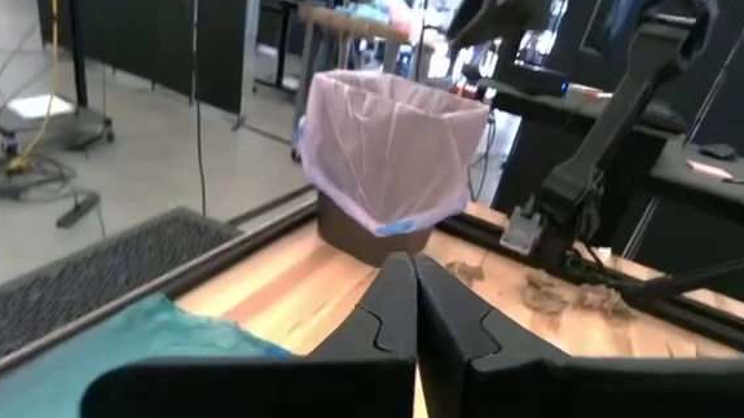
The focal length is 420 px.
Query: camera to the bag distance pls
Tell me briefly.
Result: Approximately 50.4 cm.
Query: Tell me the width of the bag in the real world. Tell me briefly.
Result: 23.3 cm
